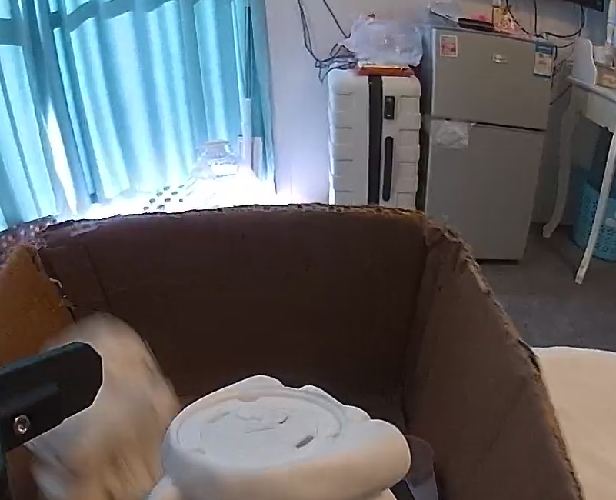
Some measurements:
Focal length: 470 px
| distance from camera to the surface at 571,51 | 1.5 metres. |
| the surface at 304,189 z-depth | 1.9 metres. |
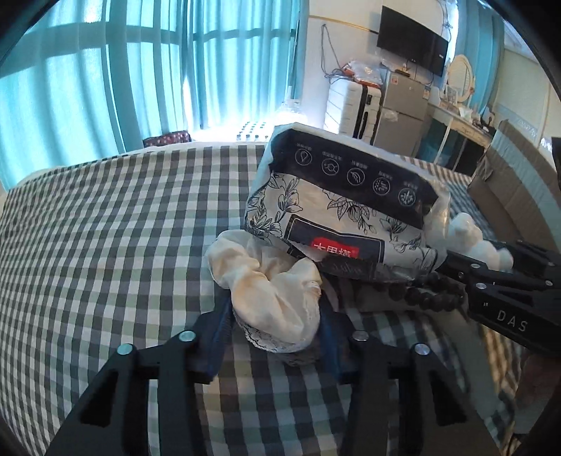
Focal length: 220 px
| distance from camera to the surface at 221,91 | 1.4 metres. |
| the surface at 424,289 z-depth | 0.1 metres. |
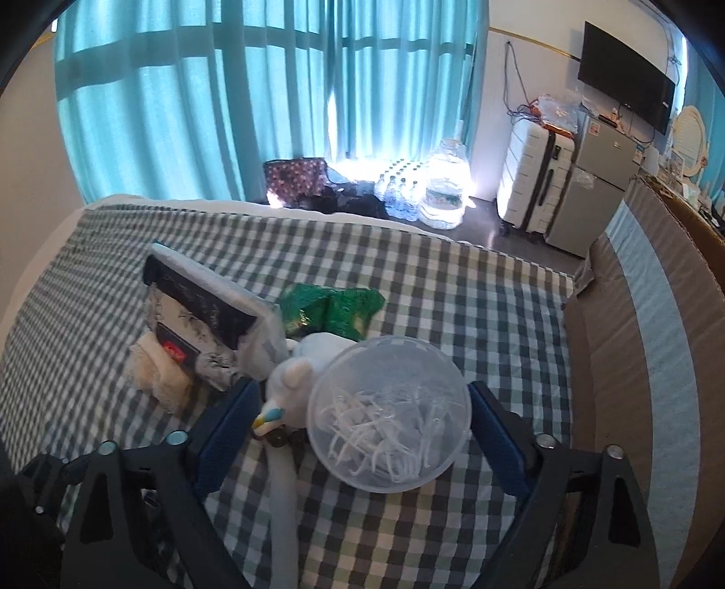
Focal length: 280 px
| distance from camera to the surface at 502,319 | 0.2 metres. |
| the surface at 310,130 z-depth | 1.4 metres. |
